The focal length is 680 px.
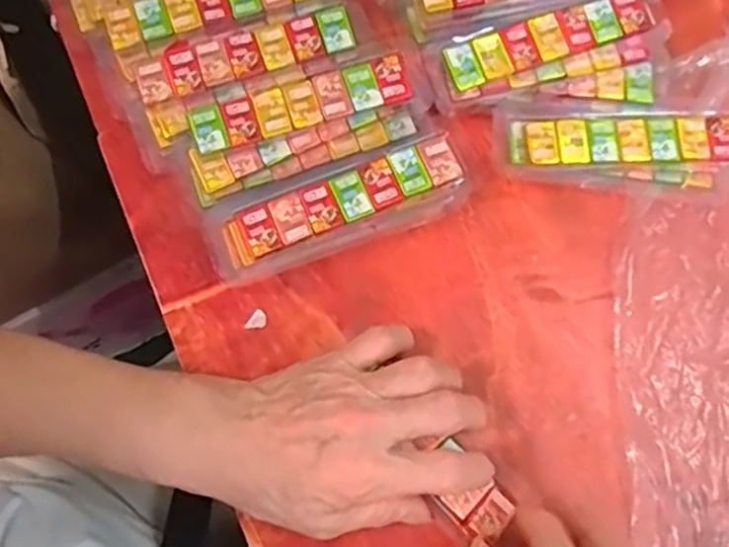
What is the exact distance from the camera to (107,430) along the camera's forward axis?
12.43 inches

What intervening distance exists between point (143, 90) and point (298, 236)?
0.118 metres

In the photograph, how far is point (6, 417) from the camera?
311mm

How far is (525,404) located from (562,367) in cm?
2.9

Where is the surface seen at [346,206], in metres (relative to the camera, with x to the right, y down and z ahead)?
(-0.010, -0.035, 0.357)

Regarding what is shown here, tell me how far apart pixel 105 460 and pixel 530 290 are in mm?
239

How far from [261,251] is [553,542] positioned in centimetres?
19.5

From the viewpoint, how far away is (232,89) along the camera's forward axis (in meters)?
0.372

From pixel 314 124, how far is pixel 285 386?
0.463 ft

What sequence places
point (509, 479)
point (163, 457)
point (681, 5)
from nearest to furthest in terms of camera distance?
point (163, 457)
point (509, 479)
point (681, 5)

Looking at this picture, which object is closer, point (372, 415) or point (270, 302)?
point (372, 415)

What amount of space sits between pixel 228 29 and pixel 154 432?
0.222 meters

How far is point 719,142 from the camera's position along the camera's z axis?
0.382m

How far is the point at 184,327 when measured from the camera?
37.4 centimetres

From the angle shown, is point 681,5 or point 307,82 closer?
point 307,82

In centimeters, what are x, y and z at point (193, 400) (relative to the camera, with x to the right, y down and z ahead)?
(-8.2, 6.0, 32.5)

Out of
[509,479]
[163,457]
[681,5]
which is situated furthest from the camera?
[681,5]

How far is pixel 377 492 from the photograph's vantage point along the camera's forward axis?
0.307 m

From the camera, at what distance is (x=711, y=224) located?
394 millimetres

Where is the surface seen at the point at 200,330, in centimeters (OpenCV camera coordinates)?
(-9.0, 3.1, 37.4)

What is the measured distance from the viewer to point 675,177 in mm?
395

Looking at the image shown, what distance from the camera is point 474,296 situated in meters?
0.385

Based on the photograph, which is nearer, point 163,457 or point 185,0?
point 163,457
